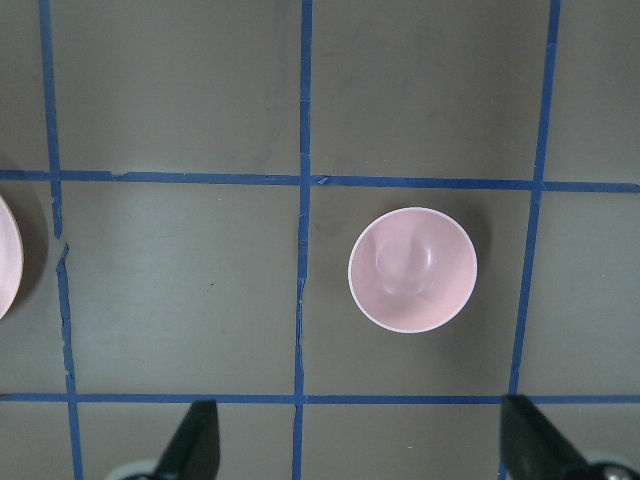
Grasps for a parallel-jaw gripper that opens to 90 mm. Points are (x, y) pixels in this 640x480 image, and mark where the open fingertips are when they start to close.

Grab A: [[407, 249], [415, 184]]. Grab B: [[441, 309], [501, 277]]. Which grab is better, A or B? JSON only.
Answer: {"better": "A", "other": "finger_hits_object"}

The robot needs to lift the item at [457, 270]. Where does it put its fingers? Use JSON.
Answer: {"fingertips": [[419, 253], [463, 218]]}

